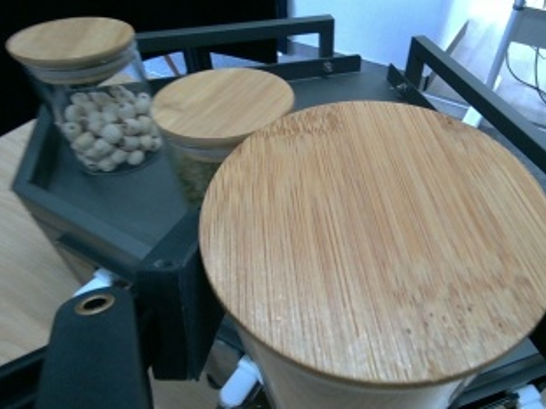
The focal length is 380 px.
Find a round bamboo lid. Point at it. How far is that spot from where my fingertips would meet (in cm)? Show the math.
Where the fingertips would meet: pixel (358, 221), depth ≈ 11.2 cm
Round bamboo lid: pixel (67, 42), depth ≈ 22.1 cm
Ahead = object depth - fingertip depth = 22.1 - 11.2 = 10.9 cm
Right of the fingertips ≈ -16.2 cm
Down from the fingertips ≈ -9.8 cm
Straight-line distance = sqrt(ahead^2 + right^2 + down^2) = sqrt(10.9^2 + (-16.2)^2 + (-9.8)^2) = 21.8 cm
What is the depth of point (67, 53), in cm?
21.2
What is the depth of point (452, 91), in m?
1.75
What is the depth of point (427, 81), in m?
1.75
